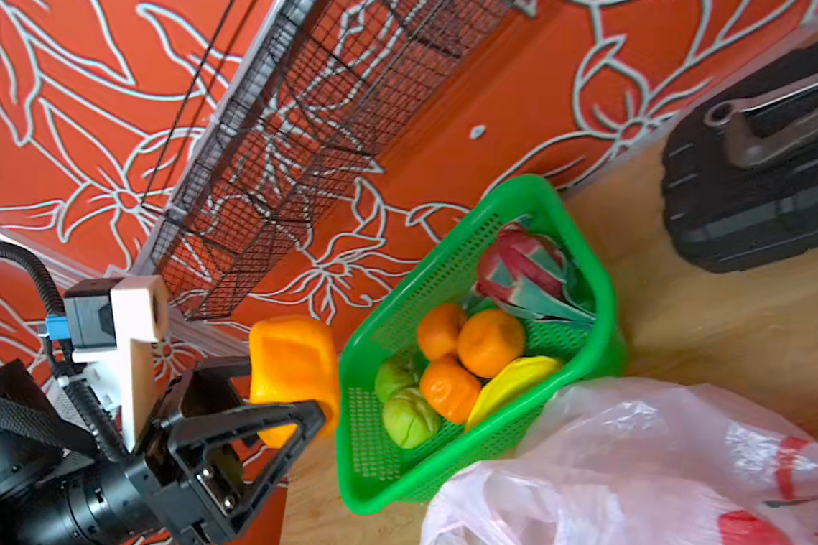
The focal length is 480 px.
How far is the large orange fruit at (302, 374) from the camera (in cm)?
26.2
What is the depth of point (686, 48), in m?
0.489
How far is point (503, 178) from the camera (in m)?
0.632
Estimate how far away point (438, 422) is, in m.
0.609
